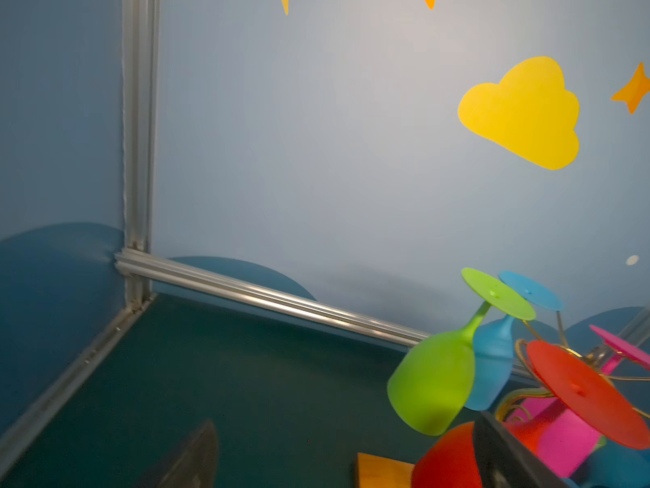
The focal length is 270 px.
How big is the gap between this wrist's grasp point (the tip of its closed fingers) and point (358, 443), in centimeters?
41.3

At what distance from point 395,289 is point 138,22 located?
1.966 feet

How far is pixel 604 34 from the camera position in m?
0.425

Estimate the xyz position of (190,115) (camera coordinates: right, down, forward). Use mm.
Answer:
(-218, -193, 486)

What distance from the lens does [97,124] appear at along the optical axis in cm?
43.2

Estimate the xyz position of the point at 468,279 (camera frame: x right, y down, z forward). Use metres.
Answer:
(0.138, 0.033, 0.251)

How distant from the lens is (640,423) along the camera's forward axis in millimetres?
140

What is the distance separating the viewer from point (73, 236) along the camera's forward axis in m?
0.427

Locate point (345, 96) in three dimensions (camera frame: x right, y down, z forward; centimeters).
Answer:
(3.6, -21.9, 46.5)

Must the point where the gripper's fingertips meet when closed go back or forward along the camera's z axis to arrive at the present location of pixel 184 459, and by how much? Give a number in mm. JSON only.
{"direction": "back", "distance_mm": 17}

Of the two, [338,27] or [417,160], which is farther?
[417,160]

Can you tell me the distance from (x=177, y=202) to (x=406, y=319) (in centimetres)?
54.9

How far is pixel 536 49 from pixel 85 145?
26.70 inches

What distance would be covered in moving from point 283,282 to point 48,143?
0.394 meters

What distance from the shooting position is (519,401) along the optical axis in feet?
0.921

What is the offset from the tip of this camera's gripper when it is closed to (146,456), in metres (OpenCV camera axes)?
(-0.225, 0.185, 0.241)

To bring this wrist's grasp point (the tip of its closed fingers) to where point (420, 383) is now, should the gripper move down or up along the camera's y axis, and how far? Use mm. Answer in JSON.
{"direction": "down", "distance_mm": 81}

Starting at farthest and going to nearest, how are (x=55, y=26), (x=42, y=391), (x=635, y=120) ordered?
(x=635, y=120) → (x=42, y=391) → (x=55, y=26)

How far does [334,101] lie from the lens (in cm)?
46.9

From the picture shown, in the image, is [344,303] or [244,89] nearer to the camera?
[244,89]

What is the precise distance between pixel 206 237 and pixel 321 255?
0.233m

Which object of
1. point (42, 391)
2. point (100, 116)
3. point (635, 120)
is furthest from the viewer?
point (635, 120)

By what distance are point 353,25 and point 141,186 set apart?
0.424m

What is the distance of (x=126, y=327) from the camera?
1.595ft

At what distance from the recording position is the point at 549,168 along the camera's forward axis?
1.652ft

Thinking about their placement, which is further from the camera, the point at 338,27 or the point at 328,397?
the point at 328,397

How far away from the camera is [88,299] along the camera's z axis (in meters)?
0.470
